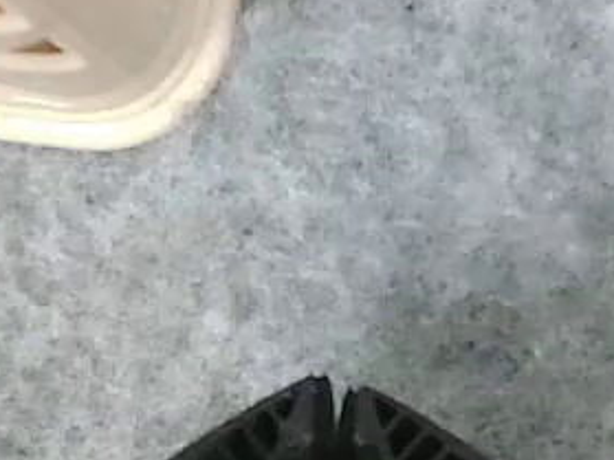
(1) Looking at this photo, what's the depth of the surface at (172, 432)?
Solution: 14.0cm
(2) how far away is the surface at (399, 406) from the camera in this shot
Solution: 11.9cm
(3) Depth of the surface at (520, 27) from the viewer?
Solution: 13.9cm
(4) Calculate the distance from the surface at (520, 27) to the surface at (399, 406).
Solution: 5.7cm
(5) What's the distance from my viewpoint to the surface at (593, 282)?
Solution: 13.3cm
